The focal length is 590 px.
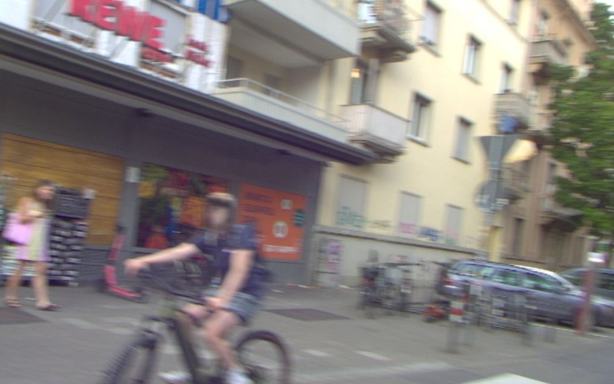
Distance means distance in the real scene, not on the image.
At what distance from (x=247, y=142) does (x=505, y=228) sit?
19004 mm

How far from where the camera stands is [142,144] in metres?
12.0

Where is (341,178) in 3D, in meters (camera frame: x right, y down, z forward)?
(0.96, -0.37, 18.29)

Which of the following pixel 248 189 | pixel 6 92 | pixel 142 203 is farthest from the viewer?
pixel 248 189

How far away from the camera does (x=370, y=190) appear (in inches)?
776

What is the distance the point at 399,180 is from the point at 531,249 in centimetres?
1510

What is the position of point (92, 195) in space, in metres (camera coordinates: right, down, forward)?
(-3.77, 0.05, 9.99)

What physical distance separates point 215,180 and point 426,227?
11.7 metres

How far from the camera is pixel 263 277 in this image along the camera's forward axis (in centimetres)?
429

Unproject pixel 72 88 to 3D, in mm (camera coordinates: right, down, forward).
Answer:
(-4330, -1859, 10553)

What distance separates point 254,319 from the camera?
4.23m

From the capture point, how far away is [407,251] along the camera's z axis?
2213 cm

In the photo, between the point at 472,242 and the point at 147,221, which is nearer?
the point at 147,221

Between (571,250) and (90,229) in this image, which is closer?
(90,229)

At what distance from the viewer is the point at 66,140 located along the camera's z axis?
10.5 m

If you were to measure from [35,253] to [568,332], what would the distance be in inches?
530

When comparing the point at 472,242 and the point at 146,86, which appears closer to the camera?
the point at 146,86

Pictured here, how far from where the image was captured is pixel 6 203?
9527 millimetres

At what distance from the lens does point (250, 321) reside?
4.25 metres

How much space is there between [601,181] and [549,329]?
32.3 feet

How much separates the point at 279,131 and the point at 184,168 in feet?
7.31

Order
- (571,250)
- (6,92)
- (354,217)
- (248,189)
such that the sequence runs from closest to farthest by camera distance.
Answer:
(6,92) < (248,189) < (354,217) < (571,250)

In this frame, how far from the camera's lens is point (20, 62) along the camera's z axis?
8177 millimetres
